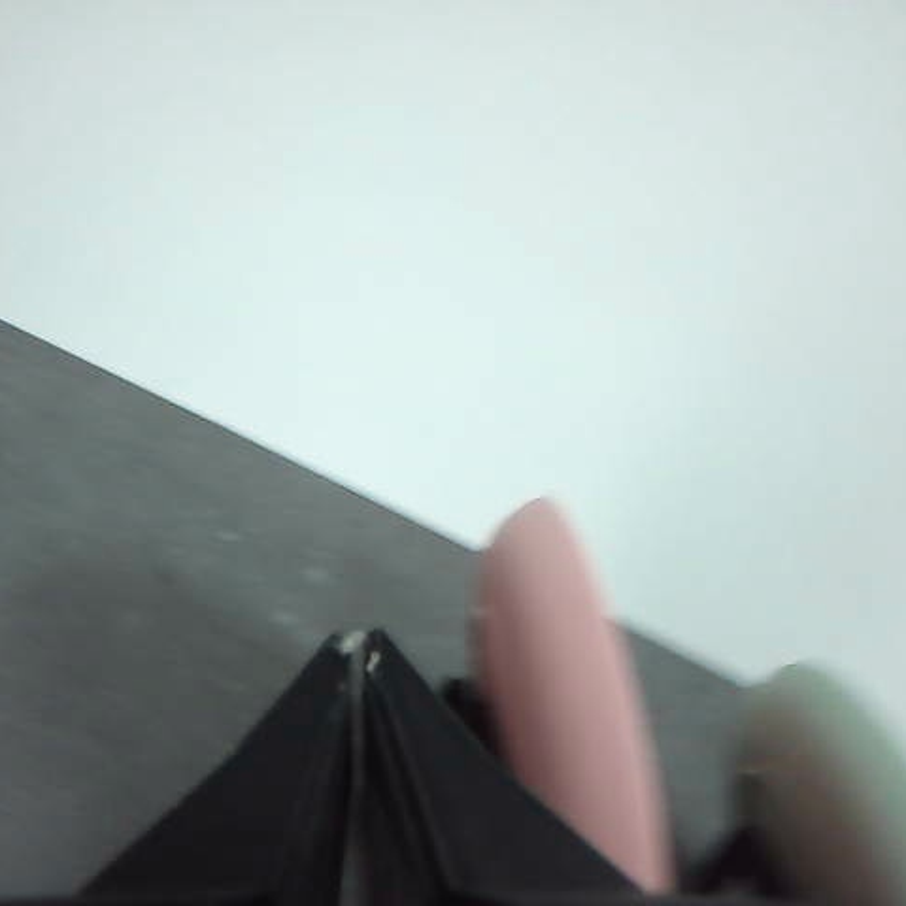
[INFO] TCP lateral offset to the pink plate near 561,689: right 5.7 cm
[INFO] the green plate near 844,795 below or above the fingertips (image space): below
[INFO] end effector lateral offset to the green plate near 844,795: right 17.2 cm
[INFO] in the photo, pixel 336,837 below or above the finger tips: below
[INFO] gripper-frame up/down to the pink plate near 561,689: down 7.8 cm
